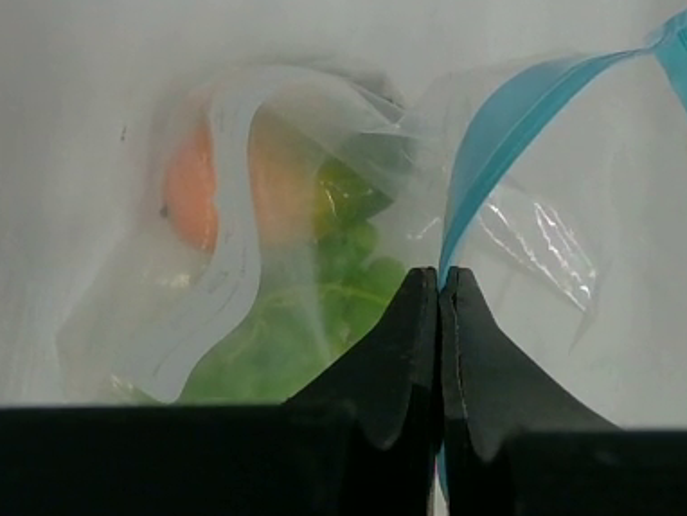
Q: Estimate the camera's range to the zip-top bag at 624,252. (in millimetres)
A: approximately 434 mm
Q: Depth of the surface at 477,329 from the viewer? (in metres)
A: approximately 0.106 m
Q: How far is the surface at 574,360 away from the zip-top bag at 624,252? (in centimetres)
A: approximately 7.9 cm
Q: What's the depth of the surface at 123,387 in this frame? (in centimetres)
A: approximately 31.3 cm
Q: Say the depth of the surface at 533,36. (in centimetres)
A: approximately 40.9 cm
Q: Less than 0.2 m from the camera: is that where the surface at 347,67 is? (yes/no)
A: no
